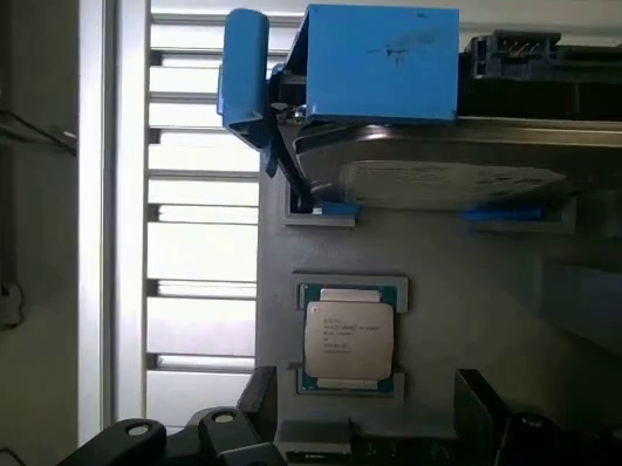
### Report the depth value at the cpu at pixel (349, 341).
220 mm

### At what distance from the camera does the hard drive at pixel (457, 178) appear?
132 mm

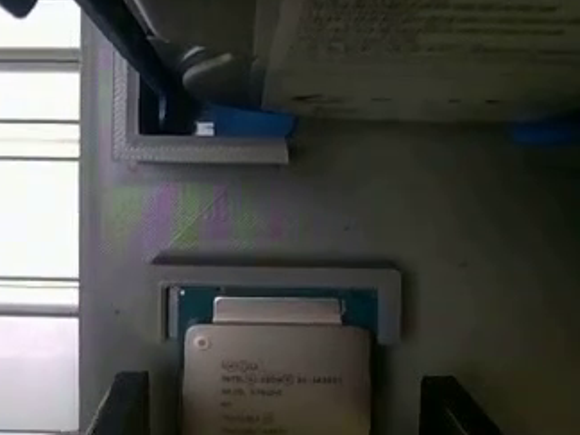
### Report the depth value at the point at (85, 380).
170 mm

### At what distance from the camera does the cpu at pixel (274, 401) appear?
159 mm

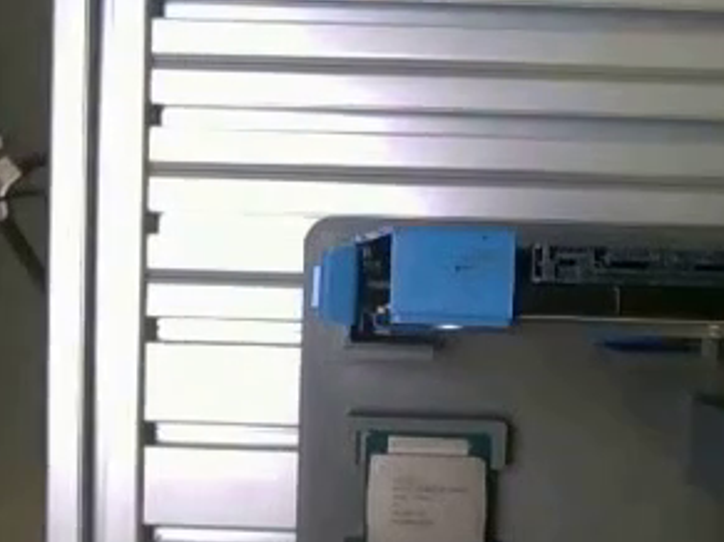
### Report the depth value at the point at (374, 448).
351 mm

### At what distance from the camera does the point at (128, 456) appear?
371 mm

